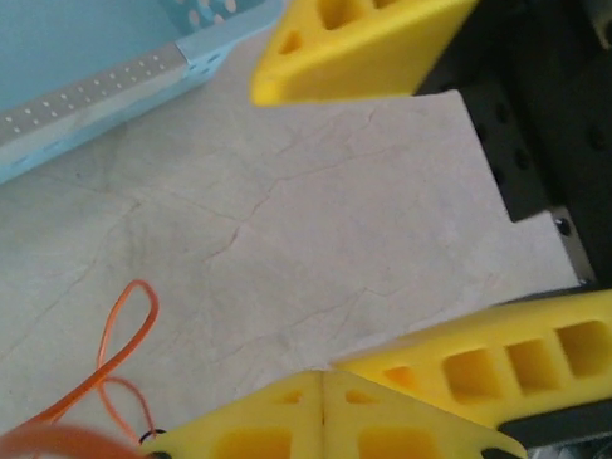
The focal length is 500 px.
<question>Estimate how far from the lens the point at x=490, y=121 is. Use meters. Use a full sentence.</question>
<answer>Along the camera's viewing axis, the point at x=490, y=121 is 0.154 m out.</answer>
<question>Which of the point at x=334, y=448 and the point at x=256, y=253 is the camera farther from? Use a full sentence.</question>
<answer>Of the point at x=334, y=448 and the point at x=256, y=253, the more distant from the viewpoint is the point at x=256, y=253.</answer>
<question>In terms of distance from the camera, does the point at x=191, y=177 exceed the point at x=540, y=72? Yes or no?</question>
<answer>yes</answer>
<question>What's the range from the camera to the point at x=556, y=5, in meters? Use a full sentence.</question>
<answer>From where the picture was taken, the point at x=556, y=5 is about 0.124 m away.</answer>
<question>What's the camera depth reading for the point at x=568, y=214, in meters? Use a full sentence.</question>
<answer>Seen from the camera, the point at x=568, y=214 lies at a depth of 0.134 m.</answer>
